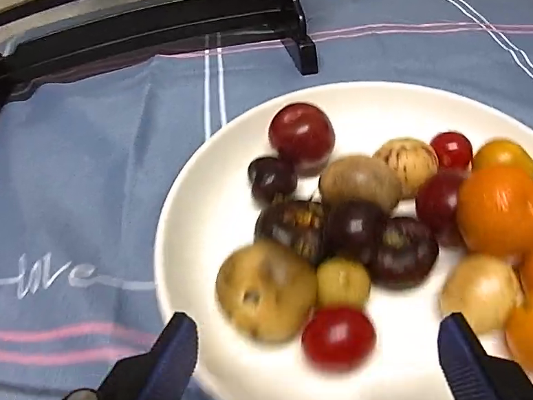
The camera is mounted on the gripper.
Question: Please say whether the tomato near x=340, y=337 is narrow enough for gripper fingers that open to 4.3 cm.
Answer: Yes.

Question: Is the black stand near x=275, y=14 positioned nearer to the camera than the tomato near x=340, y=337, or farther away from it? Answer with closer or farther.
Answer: Farther.

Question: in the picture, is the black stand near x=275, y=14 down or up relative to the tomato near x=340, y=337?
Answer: Up.

